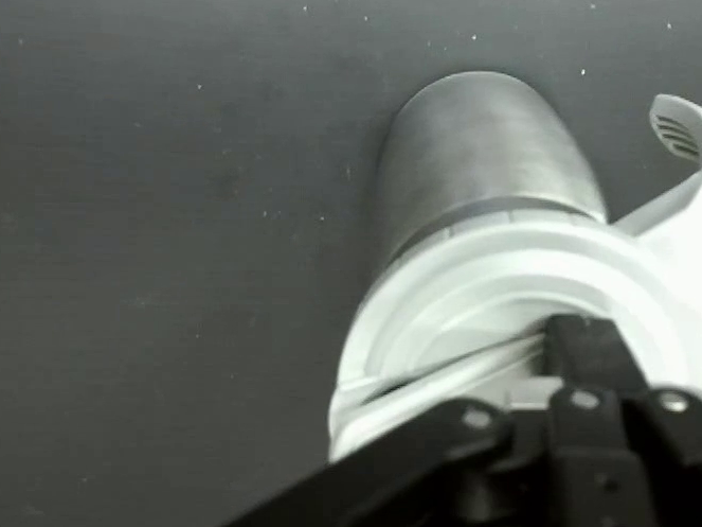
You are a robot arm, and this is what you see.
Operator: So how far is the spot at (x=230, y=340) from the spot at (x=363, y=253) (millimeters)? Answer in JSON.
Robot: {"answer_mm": 92}
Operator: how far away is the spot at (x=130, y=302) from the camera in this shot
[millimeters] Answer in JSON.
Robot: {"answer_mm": 443}
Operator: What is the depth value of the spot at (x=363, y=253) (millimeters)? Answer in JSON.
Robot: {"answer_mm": 420}
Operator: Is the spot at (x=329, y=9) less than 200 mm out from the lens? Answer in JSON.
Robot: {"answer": false}
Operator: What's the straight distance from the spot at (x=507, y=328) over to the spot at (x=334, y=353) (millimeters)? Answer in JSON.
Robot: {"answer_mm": 283}
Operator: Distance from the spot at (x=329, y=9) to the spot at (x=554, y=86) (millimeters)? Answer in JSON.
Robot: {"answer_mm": 114}
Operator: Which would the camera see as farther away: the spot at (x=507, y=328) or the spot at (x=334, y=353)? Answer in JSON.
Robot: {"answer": "spot at (x=334, y=353)"}
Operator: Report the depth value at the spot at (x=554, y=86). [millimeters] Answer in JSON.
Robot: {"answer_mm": 377}
